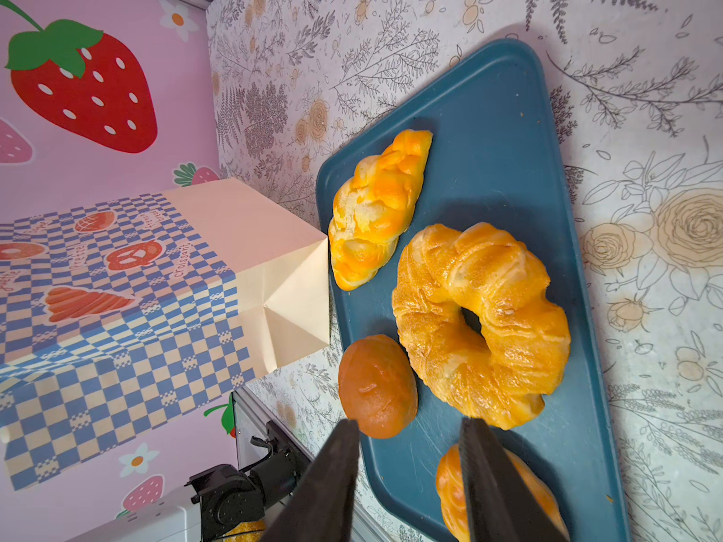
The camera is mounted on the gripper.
1. Measured only along the gripper's pointing direction, how far away from the fingertips is the dark blue tray located at [493, 170]? Write numbers in words.
seventeen centimetres
2. Do you need to move left to be aligned with the dark blue tray located at [493, 170]? Reply YES or NO.
NO
3. For the dark blue tray located at [493, 170], give the up-or-down offset from the gripper's boresight in the wrist image. Write numbers in words.
up: five centimetres
